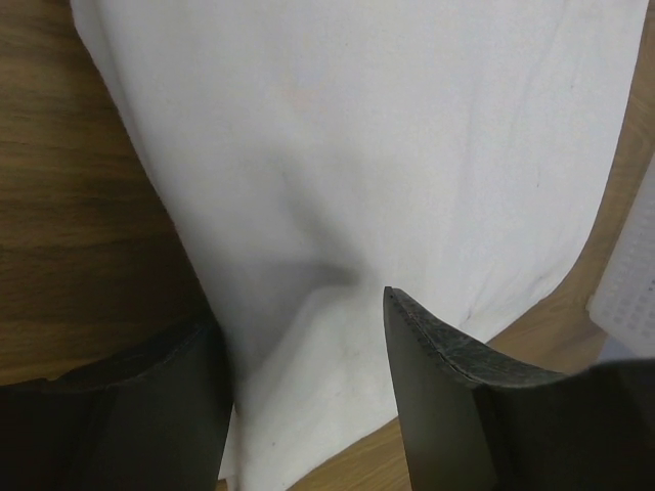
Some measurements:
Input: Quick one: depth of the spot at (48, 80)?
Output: 94 mm
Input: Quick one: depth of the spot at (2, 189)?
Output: 95 mm
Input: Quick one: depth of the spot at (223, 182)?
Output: 115 mm
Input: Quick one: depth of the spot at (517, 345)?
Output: 358 mm
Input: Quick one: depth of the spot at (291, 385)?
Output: 157 mm
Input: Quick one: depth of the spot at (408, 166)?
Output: 157 mm
